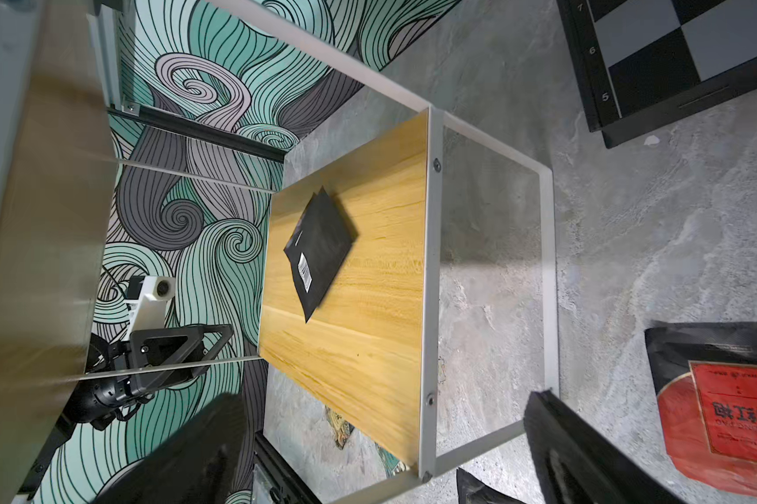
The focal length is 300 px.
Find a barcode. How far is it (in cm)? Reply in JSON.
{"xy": [301, 265], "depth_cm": 28.0}
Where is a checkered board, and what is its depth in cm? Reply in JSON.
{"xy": [676, 43], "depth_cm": 18.8}
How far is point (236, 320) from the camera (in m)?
0.790
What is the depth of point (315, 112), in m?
0.689
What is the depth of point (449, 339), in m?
0.341
